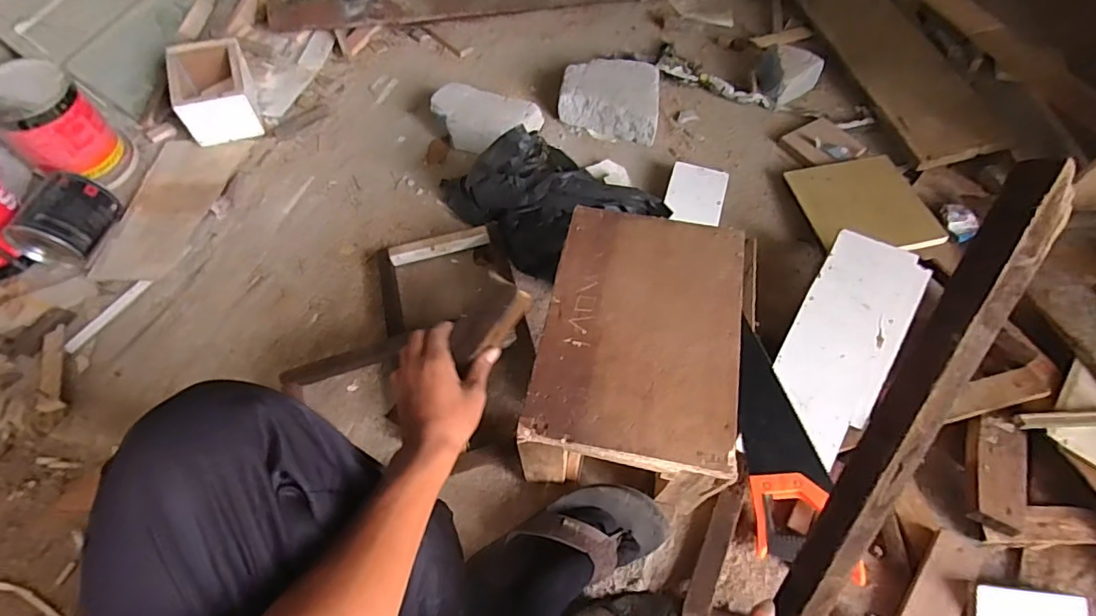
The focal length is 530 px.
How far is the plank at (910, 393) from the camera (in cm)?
32.3
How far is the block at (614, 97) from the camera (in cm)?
111.5
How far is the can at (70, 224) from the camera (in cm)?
88.1
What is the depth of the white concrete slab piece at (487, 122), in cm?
105.9
